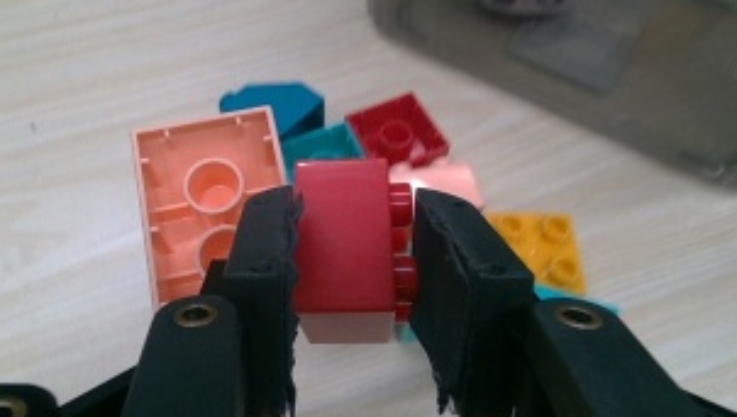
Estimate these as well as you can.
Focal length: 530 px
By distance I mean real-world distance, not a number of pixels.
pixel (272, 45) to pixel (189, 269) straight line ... 0.195 m.
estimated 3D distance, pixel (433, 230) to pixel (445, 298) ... 0.012 m.
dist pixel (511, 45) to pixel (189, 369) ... 0.246 m.
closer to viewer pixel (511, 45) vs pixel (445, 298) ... Pixel (445, 298).
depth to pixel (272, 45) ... 0.266 m.
